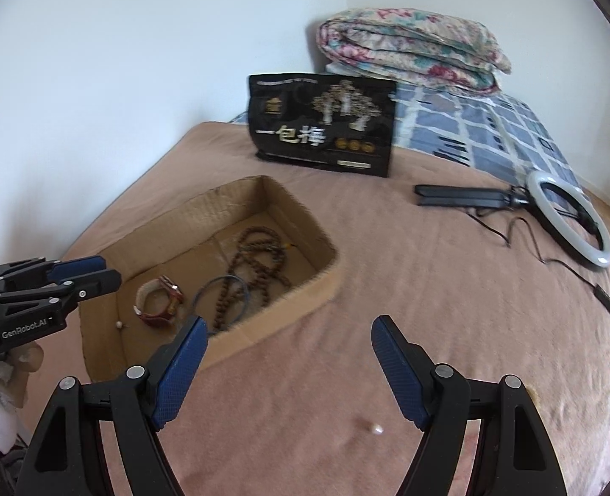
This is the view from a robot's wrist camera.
Now find how far the surface at 73,303 is from the surface at 473,112. -> 97.5 centimetres
Is the surface at 207,105 nearer to the camera than the surface at 277,385, or the other way round? -> The surface at 277,385
Please tell me the depth of the surface at 473,112 as seen from the camera. -> 62.1 centimetres
Relative to the surface at 73,303, how far back does the surface at 309,81 sit? -> 20.5 centimetres
Can you measure the surface at 207,105 to the surface at 255,460? -> 70.8 centimetres
